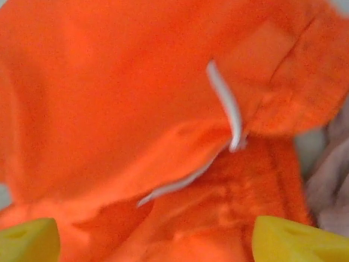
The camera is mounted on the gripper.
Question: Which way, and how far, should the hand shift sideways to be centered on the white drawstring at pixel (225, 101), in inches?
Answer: Relative to the jaws, the side-to-side position of the white drawstring at pixel (225, 101) is 1.8 in to the right.

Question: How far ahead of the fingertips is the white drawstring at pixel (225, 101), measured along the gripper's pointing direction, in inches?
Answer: Along the tool axis, the white drawstring at pixel (225, 101) sits beyond the tool tip by 4.3 in.

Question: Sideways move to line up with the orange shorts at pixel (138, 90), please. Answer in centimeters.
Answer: Measured sideways from the fingers, the position of the orange shorts at pixel (138, 90) is 1.4 cm to the left.

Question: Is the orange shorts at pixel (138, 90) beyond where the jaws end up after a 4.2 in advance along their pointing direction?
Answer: Yes.

